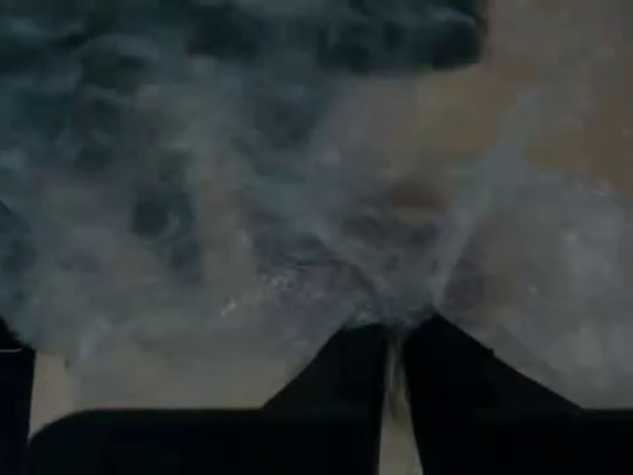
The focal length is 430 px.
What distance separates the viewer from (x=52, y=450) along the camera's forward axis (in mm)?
37

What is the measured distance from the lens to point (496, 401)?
0.06 m

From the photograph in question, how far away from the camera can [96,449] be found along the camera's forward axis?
36 millimetres

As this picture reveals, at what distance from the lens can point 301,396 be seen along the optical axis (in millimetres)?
60
